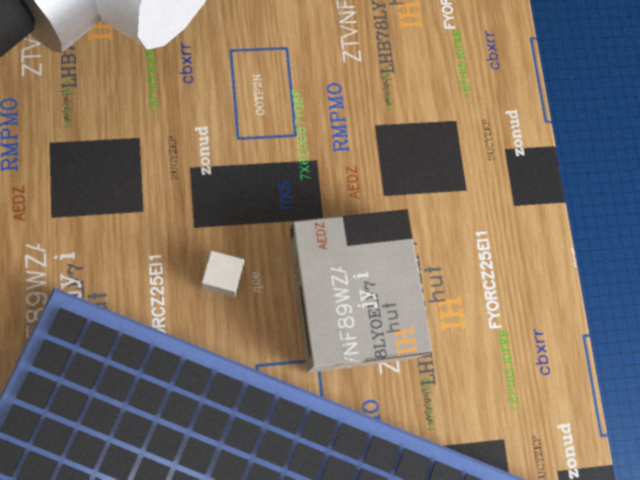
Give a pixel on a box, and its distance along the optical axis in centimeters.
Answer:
[358,290], 46.7 centimeters

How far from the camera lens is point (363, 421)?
471 mm

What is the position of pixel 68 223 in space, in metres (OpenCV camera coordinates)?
(-0.150, -0.010, 0.494)

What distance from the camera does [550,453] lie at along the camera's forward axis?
0.492 meters

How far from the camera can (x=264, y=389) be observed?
46.9 centimetres

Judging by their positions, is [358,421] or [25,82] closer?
[358,421]

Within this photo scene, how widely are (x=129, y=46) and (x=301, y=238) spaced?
173mm

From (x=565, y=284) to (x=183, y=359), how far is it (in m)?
0.240

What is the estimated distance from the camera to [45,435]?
17.60 inches

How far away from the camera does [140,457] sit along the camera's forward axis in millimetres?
453

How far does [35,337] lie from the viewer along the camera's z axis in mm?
462

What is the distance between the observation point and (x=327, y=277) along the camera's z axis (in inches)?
18.38

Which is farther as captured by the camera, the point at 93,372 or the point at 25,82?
the point at 25,82

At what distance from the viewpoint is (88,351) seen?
463 millimetres

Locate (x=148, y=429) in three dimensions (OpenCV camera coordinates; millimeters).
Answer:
(-94, 104, 454)

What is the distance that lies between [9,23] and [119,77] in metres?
0.108

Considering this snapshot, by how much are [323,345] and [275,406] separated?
46 millimetres

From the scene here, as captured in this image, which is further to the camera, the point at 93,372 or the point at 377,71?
the point at 377,71
